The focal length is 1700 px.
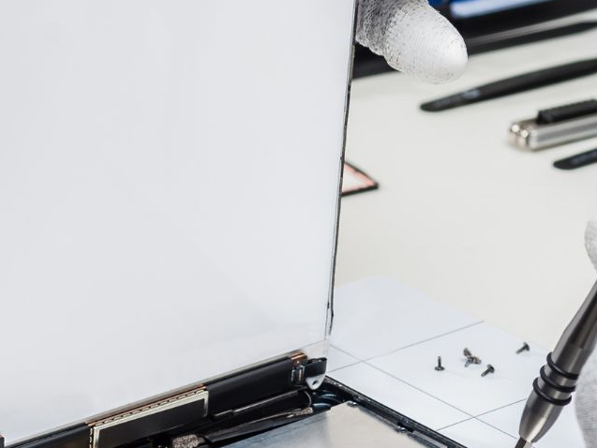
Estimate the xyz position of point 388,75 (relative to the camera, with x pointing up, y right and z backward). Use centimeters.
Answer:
(10, 6, -119)

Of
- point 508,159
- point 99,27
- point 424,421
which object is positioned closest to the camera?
point 99,27

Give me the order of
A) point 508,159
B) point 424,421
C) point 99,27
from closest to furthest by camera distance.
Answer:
point 99,27
point 424,421
point 508,159

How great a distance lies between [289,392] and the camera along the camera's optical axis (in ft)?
2.49

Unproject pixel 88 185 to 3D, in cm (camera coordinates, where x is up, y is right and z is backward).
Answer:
(1, -8, -66)

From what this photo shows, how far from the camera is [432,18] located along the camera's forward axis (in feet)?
2.44

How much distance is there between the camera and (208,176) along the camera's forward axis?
0.70 metres

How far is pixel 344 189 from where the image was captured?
1.02 meters

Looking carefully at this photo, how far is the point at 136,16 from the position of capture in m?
0.64

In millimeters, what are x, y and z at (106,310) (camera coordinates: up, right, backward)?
(-35, -76, -694)

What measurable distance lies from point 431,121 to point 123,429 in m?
0.45

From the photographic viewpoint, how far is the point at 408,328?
85 centimetres

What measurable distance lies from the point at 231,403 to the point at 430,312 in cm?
16

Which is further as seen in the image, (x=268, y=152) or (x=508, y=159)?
(x=508, y=159)

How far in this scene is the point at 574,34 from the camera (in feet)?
4.07

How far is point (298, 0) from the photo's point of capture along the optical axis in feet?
2.25

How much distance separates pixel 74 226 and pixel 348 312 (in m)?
0.24

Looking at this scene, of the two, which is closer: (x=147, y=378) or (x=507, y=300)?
(x=147, y=378)

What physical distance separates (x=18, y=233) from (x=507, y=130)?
504mm

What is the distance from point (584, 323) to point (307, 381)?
152mm

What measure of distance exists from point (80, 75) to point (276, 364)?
18 cm

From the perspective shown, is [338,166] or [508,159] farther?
[508,159]

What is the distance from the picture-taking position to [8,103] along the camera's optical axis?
2.05ft
